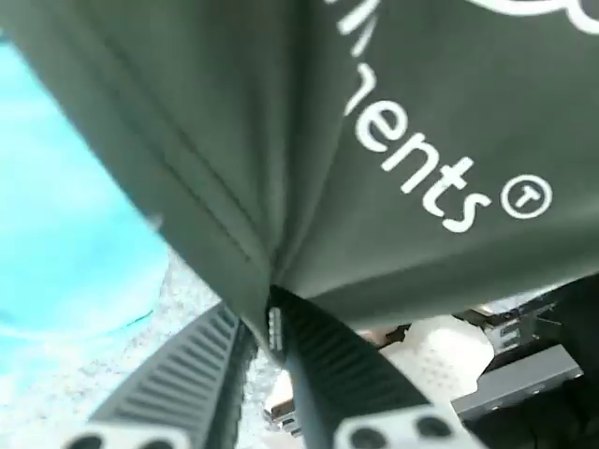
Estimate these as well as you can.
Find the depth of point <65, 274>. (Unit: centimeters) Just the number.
13.4
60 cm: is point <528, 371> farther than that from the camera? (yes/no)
No.
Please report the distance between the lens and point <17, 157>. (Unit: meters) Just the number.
0.115
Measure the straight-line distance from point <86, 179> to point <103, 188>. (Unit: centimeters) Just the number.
0.5
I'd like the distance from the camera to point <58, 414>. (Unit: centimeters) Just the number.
21.0
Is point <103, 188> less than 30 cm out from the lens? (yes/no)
Yes.
